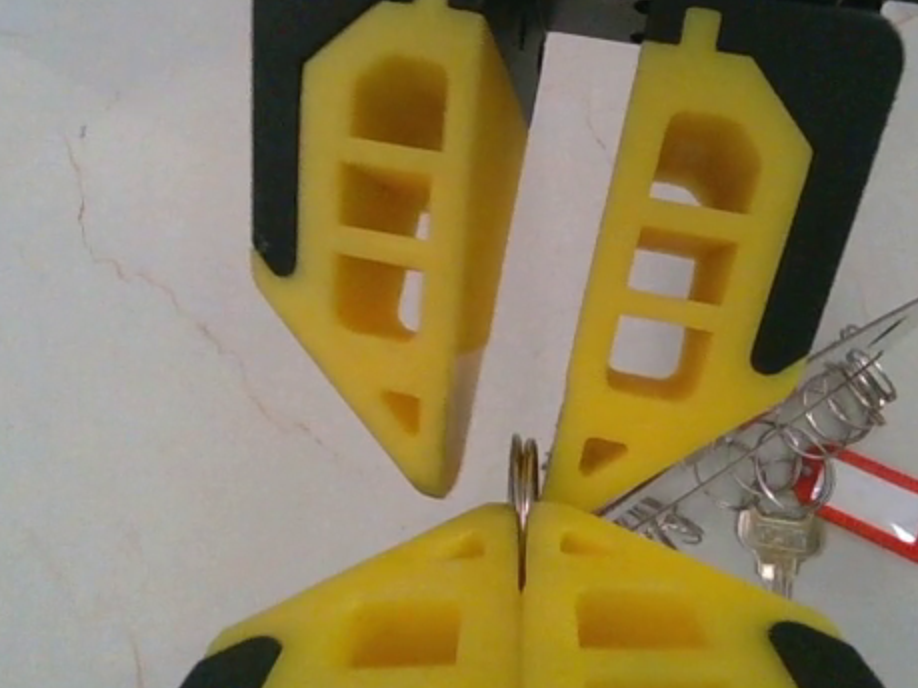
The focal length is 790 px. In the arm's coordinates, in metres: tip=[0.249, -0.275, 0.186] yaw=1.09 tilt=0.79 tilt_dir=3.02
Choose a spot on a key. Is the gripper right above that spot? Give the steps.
Key: pixel (775, 541)
Going straight down, the gripper lands at: (708, 500)
Offset right in the image ≈ 0.019 m
Offset up in the image ≈ -0.013 m
Image right, in the arm's axes = (cos(yaw), sin(yaw)) = (cos(1.09), sin(1.09)) = (0.462, 0.887)
Image up, in the arm's axes = (-sin(yaw), cos(yaw)) = (-0.887, 0.462)
Move = offset right * image right + offset up * image up = 0.019 * (0.462, 0.887) + (-0.013) * (-0.887, 0.462) = (0.020, 0.011) m
Goal = tip + move = (0.249, -0.275) + (0.020, 0.011) = (0.269, -0.264) m
Length of the move = sqrt(0.020^2 + 0.011^2) = 0.023 m
Lined up (within 0.02 m)? 0.023 >= 0.02, so no
